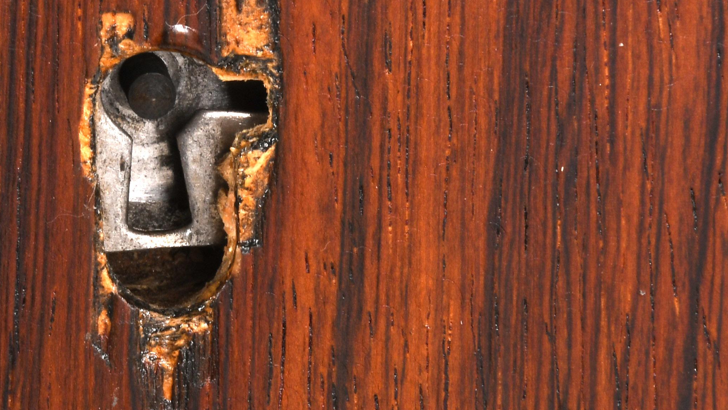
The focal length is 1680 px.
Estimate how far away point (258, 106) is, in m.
0.158
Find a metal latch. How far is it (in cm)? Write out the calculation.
Position in the image: (166, 170)
Endpoints: (153, 306), (179, 52)
Span in pixels = sqrt((179 - 153)^2 + (306 - 52)^2) = 255 px
Actual span ≈ 2.4 cm
Distance = focal length * actual span / span in pixels = 1680 * 2.4 / 255 = 15.8 cm
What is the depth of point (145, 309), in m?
0.158
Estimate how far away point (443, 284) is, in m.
0.156
